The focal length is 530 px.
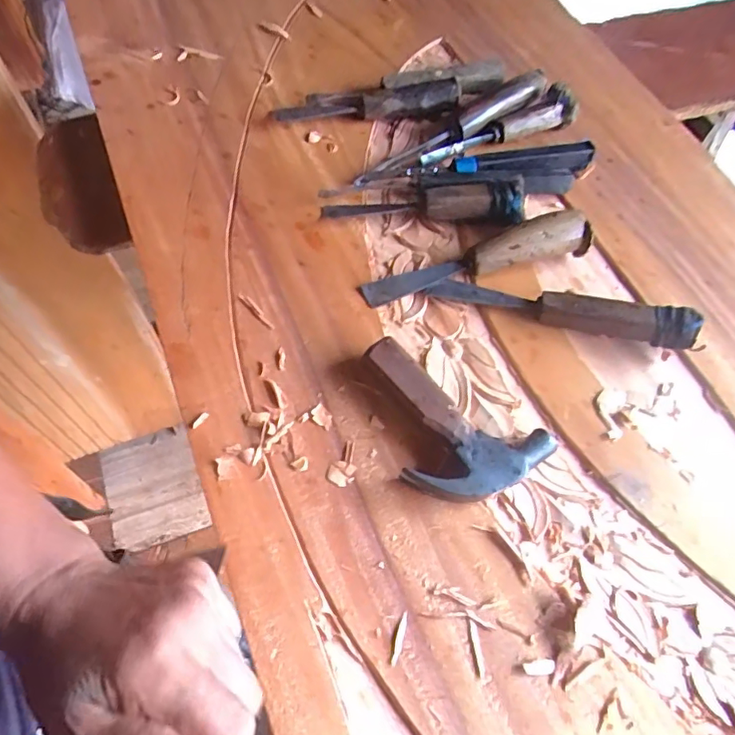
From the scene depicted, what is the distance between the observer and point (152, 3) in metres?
0.63

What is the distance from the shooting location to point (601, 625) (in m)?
0.35

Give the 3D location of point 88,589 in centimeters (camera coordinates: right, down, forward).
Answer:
(-14.2, 11.2, 26.7)

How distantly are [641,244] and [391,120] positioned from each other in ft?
0.93

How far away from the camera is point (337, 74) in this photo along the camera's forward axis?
67.0 cm

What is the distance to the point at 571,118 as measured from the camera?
548 mm

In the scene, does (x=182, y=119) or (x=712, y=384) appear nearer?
(x=712, y=384)

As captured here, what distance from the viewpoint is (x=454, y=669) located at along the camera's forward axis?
1.105 feet

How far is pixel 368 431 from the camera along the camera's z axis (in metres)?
0.41

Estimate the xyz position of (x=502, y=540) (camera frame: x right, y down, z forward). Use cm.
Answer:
(9.6, 12.3, 37.5)

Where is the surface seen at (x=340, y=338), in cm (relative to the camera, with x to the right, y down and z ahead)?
(-2.3, -2.5, 44.4)

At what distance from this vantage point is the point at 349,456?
0.40 meters

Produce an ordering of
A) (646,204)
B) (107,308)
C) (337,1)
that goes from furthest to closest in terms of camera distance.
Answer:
(107,308) > (337,1) > (646,204)

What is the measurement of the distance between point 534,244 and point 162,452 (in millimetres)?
1131

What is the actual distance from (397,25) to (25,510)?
0.67 metres

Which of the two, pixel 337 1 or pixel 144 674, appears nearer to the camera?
pixel 144 674

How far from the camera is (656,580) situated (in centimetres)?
37.0

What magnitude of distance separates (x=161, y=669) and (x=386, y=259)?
36.4 cm

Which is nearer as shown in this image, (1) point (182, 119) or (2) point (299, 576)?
(2) point (299, 576)

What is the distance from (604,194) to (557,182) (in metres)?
0.06

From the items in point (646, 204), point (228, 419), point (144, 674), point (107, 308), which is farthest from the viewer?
point (107, 308)

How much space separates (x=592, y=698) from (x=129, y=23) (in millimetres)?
781

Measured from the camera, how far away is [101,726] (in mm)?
216
